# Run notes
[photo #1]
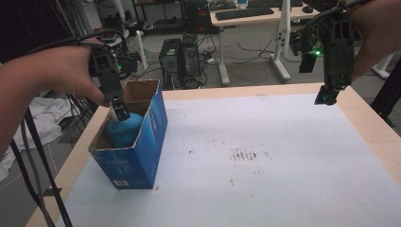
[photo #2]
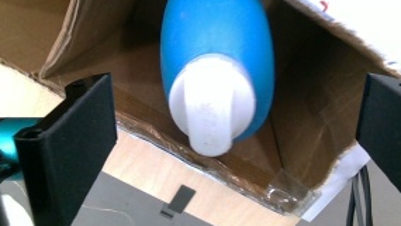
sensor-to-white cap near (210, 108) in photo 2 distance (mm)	108
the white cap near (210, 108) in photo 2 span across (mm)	32
